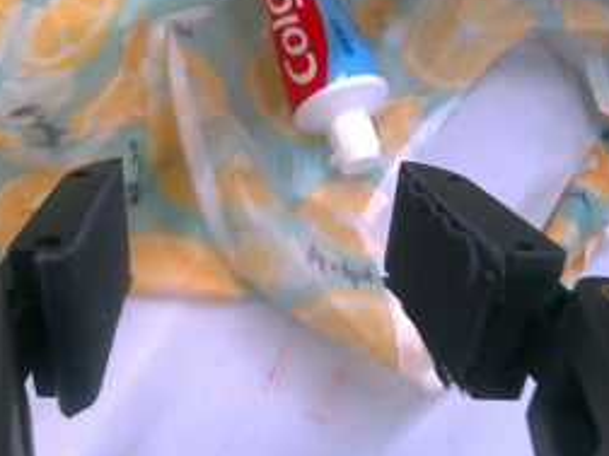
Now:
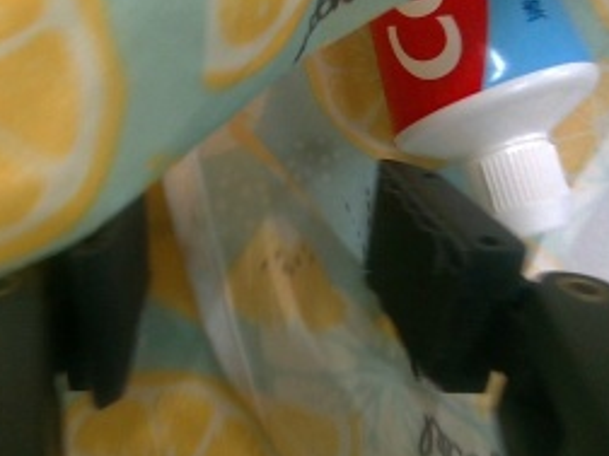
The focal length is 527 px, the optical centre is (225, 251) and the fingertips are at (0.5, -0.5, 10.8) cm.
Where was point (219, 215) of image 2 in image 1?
[211, 152]
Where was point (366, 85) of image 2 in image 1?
[281, 95]
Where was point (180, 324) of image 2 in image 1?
[185, 209]
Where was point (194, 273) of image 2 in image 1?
[196, 181]
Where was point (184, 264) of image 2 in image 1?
[190, 176]
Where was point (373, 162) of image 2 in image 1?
[286, 139]
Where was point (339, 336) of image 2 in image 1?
[271, 212]
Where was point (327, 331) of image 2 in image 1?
[265, 210]
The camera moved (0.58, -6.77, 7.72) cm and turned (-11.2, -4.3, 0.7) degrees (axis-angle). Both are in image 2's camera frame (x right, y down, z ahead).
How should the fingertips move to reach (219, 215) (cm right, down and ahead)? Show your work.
Match in image 1: (211, 152)
Lens distortion: small
Without the rotation = (211, 152) rotated by (11.2, 4.3, -0.7) degrees = (249, 40)
Parallax in y = 40 - 215 = -175 px
Pixels from centre = 40 - 251 = -211 px
Depth = (focal length * move down - pixels from centre * move ahead) / parallax = (527 * (-6.77) - (-211) * 7.72) / (-175) = (-3567.79 - (-1628.92)) / (-175) = -1938.87 / (-175) = 11.1 cm
Right of the camera = (x - centre x) * depth / focal length = (219 - 225) * 11.1 / 527 = -0.1 cm
Down from the camera = (y - centre y) * depth / focal length = (215 - 251) * 11.1 / 527 = -0.8 cm
Offset = (right, down, depth) - fingertips = (-0.1, -0.8, 11.1) - (0.5, -0.5, 10.8) = (-0.6, -0.3, 0.3) cm
Between the fingers? yes
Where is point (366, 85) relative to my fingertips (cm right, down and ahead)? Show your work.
Match in image 1: (281, 95)
Lens distortion: small
Without the rotation = (281, 95) rotated by (11.2, 4.3, -0.7) degrees = (325, -29)
Parallax in y = -29 - 85 = -114 px
Pixels from centre = -29 - 251 = -280 px
Depth = (focal length * move down - pixels from centre * move ahead) / parallax = (527 * (-6.77) - (-280) * 7.72) / (-114) = (-3567.79 - (-2161.6)) / (-114) = -1406.19 / (-114) = 12.3 cm
Right of the camera = (x - centre x) * depth / focal length = (366 - 225) * 12.3 / 527 = 3.3 cm
Down from the camera = (y - centre y) * depth / focal length = (85 - 251) * 12.3 / 527 = -3.9 cm
Offset = (right, down, depth) - fingertips = (3.3, -3.9, 12.3) - (0.5, -0.5, 10.8) = (2.8, -3.4, 1.5) cm
Between the fingers? no
